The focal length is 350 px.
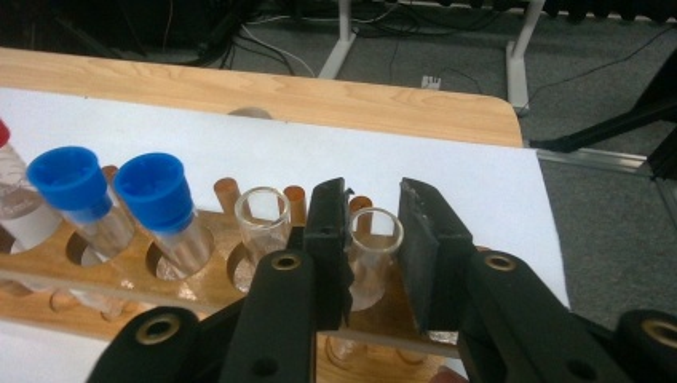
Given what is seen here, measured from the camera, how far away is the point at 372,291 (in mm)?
86

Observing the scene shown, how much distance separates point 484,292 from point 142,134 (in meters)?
0.303

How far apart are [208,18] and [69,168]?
162.4 cm

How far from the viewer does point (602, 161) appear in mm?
1111

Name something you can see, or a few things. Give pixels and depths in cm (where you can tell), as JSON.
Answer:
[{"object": "uncapped glass tube", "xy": [372, 246]}, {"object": "wooden rack", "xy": [198, 291], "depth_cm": 10.9}]

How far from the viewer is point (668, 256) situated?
0.905 meters

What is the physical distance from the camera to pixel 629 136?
1171 mm

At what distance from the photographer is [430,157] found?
0.866 feet

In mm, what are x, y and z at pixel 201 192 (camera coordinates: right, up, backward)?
(-96, 0, -247)

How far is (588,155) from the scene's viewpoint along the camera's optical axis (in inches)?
44.53

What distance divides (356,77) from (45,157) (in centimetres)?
142.6

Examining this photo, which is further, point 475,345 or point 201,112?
point 201,112

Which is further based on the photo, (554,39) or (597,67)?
(554,39)

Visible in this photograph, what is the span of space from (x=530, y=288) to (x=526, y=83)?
61.54 inches

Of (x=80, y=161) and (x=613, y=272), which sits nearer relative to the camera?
(x=80, y=161)

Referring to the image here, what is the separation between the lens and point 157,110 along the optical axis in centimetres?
31.0

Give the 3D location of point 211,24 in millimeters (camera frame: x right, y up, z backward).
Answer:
(-550, 735, -1510)

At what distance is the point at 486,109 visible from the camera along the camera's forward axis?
12.90 inches
